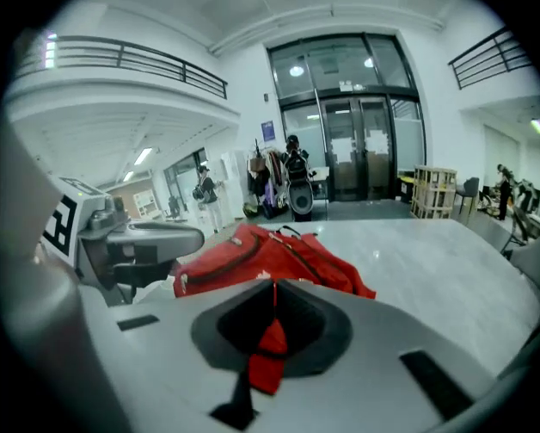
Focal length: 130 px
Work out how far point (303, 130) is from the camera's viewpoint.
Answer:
270.1 cm.
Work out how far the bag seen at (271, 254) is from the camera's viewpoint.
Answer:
30.7 cm.
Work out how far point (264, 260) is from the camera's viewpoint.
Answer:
30.0 cm.
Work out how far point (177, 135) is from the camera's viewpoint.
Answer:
283.3 cm.
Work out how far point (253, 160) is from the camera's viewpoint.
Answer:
255.7 cm.
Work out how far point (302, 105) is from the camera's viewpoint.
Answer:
245.1 cm.
